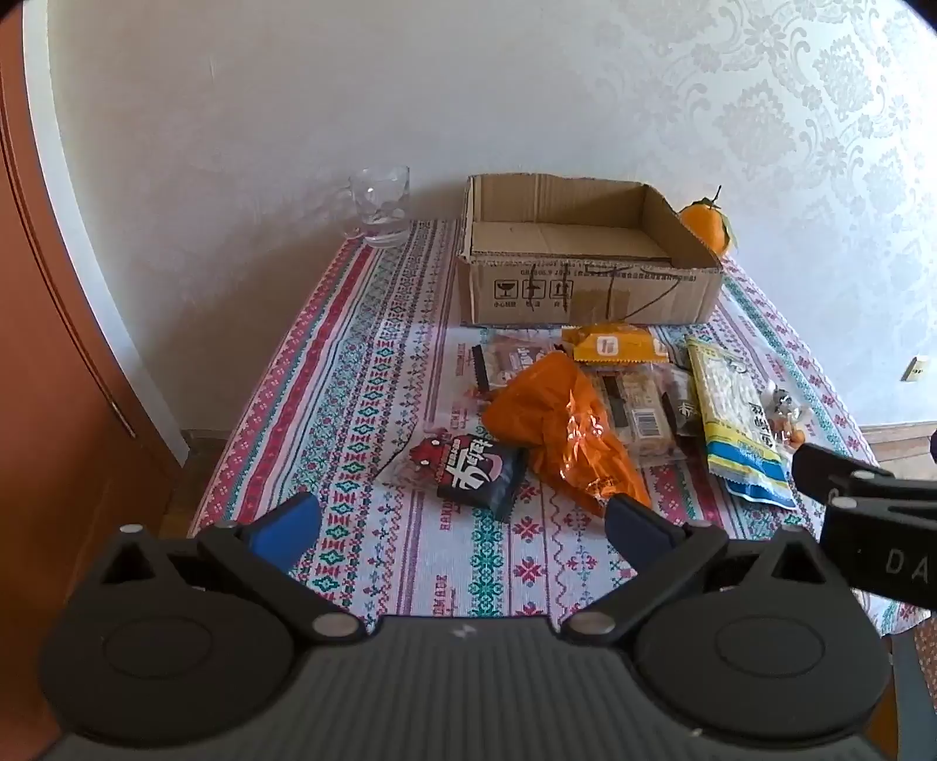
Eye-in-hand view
Question: To bring the small black-and-red snack pouch to the brown cardboard box at 632,270, is the motion to the right or to the left in the image?
Answer: Right.

Question: Looking at the picture, is the brown cardboard box at 632,270 down or up from the small black-and-red snack pouch? Just say which.
Answer: Up.

Question: For the brown cardboard box at 632,270 to reach the crinkled glossy orange bag at 551,410, which vertical direction in the image does it need to move?
Answer: Down.

